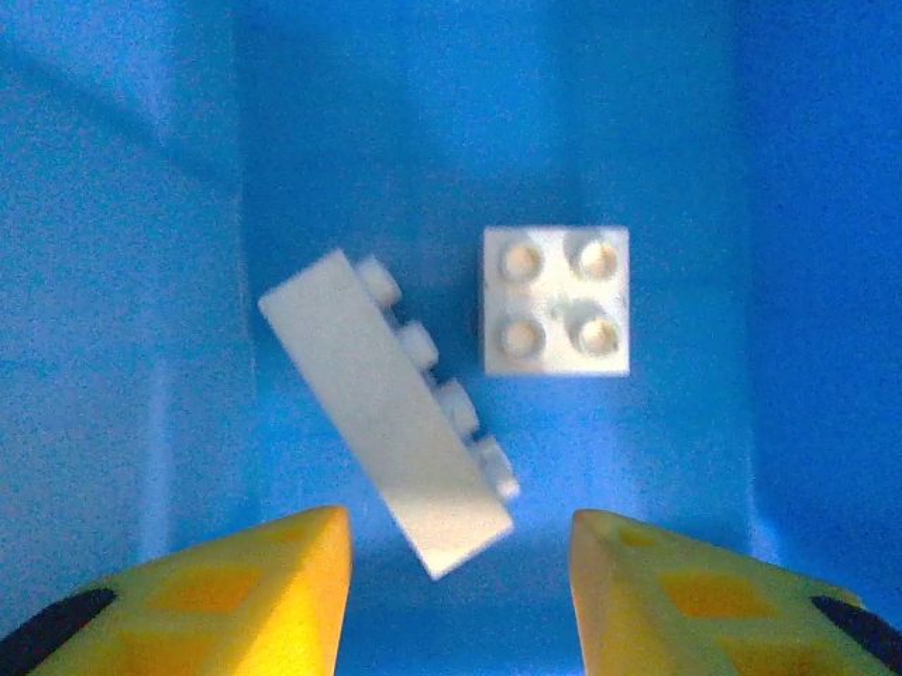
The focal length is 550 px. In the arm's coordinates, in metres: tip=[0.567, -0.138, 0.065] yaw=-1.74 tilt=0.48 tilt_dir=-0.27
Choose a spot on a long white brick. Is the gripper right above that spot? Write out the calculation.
Long white brick: pixel (388, 416)
Spot straight below the gripper: (455, 515)
Error right in the picture ≈ -0.012 m
Error up in the picture ≈ 0.019 m
Picture right, in the arm's axes = (cos(yaw), sin(yaw)) = (cos(-1.74), sin(-1.74)) = (-0.168, -0.986)
Picture up, in the arm's axes = (-sin(yaw), cos(yaw)) = (0.986, -0.168)
Move = error right × picture right + error up × picture up = -0.012 × (-0.168, -0.986) + 0.019 × (0.986, -0.168) = (0.021, 0.009) m
New position = tip + move = (0.567, -0.138) + (0.021, 0.009) = (0.588, -0.129) m
Length of the move = √(0.021² + 0.009²) = 0.023 m
Lined up (within 0.02 m)? 0.023 ≥ 0.02, so no
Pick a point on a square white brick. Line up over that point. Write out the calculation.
Square white brick: pixel (554, 300)
Spot straight below the gripper: (455, 515)
Error right in the picture ≈ 0.021 m
Error up in the picture ≈ 0.042 m
Picture right, in the arm's axes = (cos(yaw), sin(yaw)) = (cos(-1.74), sin(-1.74)) = (-0.168, -0.986)
Picture up, in the arm's axes = (-sin(yaw), cos(yaw)) = (0.986, -0.168)
Move = error right × picture right + error up × picture up = 0.021 × (-0.168, -0.986) + 0.042 × (0.986, -0.168) = (0.038, -0.028) m
New position = tip + move = (0.567, -0.138) + (0.038, -0.028) = (0.605, -0.166) m
Length of the move = √(0.038² + (-0.028)²) = 0.047 m
Lined up already (within 0.02 m)? 0.047 ≥ 0.02, so no
